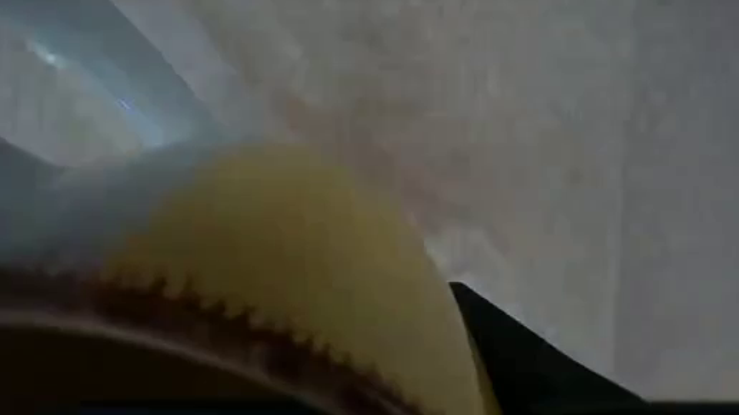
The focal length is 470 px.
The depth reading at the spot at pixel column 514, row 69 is 0.15 metres.
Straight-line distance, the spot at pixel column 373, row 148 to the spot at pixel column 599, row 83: 0.08 metres.
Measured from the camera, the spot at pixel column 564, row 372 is 0.06 metres away.
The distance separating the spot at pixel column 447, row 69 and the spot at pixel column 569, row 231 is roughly 0.07 metres.
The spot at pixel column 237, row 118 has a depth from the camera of 0.16 metres.
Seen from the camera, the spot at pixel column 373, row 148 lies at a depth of 0.16 metres.
